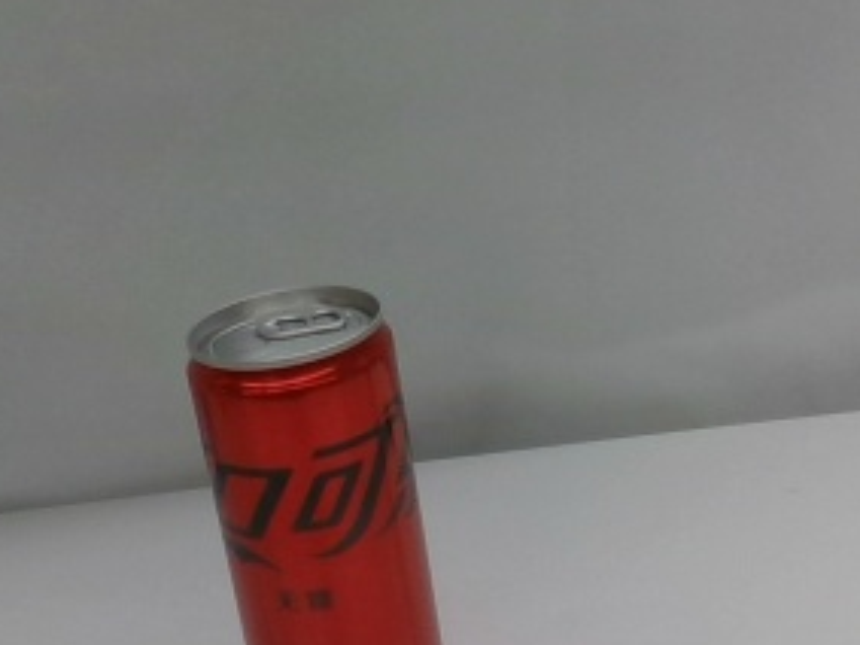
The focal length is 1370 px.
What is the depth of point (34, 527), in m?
0.598
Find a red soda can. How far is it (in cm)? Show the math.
Position in the image: (290, 372)
Endpoints: (231, 568), (420, 534)
Size in the image = sqrt((420 - 231)**2 + (568 - 534)**2) = 192 px
Real size ~ 5.2 cm
Distance from the camera = focal length * real size / size in the image = 1370 * 5.2 / 192 = 37.1 cm
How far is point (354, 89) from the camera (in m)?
0.573
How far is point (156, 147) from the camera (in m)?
0.578
